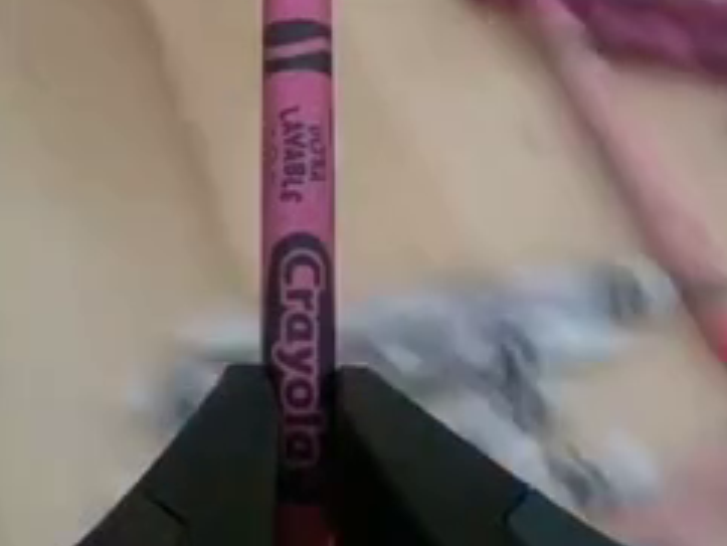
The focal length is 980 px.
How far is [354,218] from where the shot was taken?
202mm

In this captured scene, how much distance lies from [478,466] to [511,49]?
152mm

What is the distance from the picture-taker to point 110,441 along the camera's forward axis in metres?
0.182

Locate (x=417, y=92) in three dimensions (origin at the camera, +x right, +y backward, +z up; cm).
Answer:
(1.1, -21.4, 3.9)

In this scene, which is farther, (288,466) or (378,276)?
(378,276)

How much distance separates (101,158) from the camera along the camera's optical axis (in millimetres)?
208

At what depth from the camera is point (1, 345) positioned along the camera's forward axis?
19.0cm

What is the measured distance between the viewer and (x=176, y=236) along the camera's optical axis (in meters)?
0.200

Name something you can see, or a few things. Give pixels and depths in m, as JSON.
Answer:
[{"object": "maroon crayon", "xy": [294, 318], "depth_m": 0.103}]

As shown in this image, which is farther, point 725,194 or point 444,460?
point 725,194

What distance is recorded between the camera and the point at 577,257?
0.649 feet

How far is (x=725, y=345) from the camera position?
0.622 feet

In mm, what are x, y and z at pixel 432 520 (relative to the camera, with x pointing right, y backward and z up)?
(5, -74, -18)

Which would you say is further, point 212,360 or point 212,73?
point 212,73

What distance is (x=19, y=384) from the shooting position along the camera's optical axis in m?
0.187

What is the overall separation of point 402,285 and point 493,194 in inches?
1.07

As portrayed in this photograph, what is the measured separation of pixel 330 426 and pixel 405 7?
145 mm

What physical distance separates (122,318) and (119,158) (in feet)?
0.123
